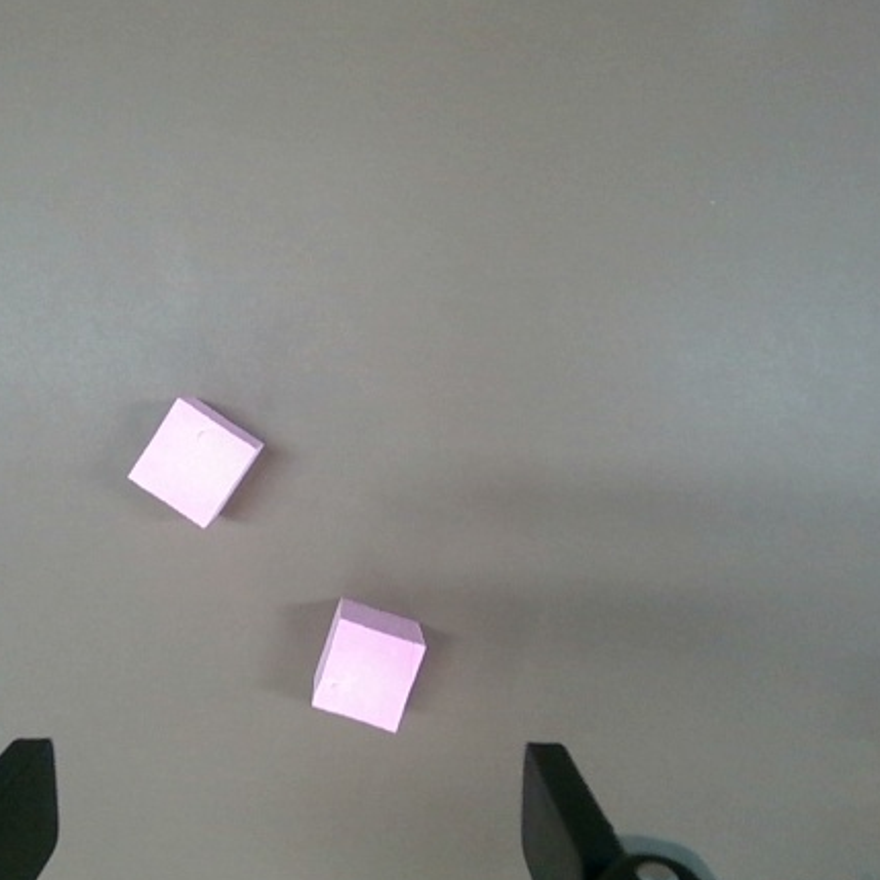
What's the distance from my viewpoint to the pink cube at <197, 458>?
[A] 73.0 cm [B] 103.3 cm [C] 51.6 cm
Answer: C
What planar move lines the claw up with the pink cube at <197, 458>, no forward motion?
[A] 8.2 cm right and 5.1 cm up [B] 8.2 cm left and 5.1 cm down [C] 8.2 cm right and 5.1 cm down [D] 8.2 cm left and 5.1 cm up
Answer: D
